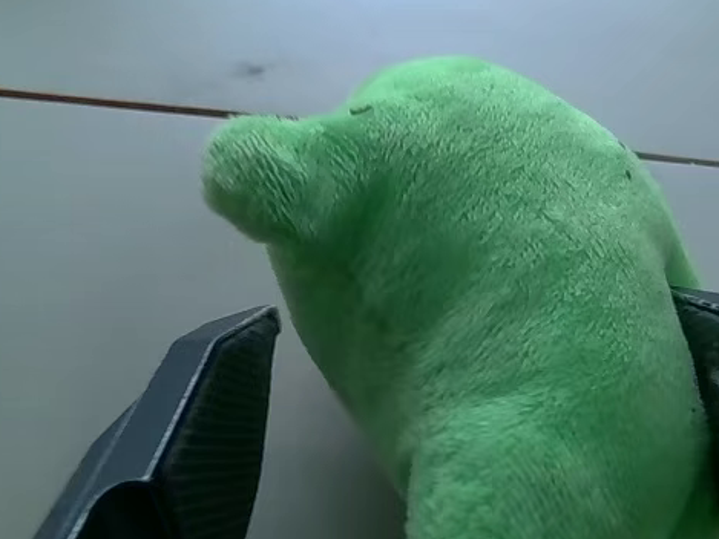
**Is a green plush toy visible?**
yes

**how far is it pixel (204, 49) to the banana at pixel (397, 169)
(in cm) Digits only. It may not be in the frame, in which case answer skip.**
skip

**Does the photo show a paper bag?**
no

